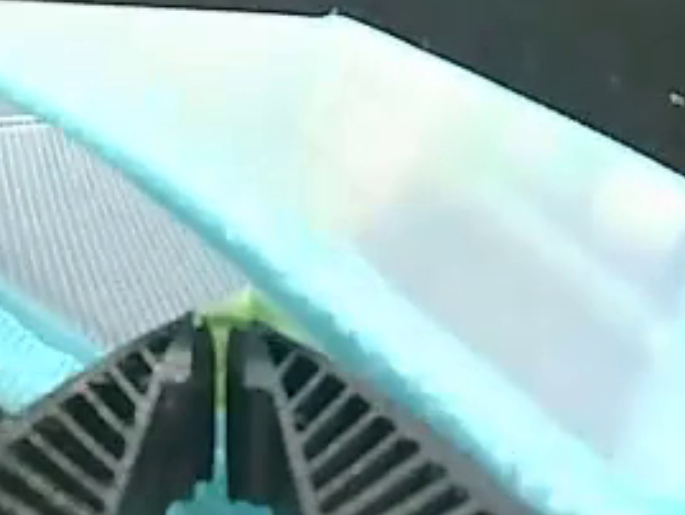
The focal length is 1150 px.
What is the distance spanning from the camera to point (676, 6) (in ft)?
1.057

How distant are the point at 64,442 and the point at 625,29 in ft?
0.826

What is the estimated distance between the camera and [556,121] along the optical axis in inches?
11.60

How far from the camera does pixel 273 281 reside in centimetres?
13.0

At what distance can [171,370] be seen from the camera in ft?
0.397

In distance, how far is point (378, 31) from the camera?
1.031ft

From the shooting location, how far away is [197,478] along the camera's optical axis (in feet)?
0.430

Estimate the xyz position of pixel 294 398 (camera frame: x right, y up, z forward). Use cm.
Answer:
(-0.5, -1.4, 11.7)

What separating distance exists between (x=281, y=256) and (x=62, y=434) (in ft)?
0.113

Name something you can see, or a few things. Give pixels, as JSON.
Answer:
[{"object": "pouch", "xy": [485, 233]}]

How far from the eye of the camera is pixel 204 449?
5.16 inches

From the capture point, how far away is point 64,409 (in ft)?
0.363

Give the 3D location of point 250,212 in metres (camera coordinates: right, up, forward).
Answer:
(-0.011, 0.005, 0.133)
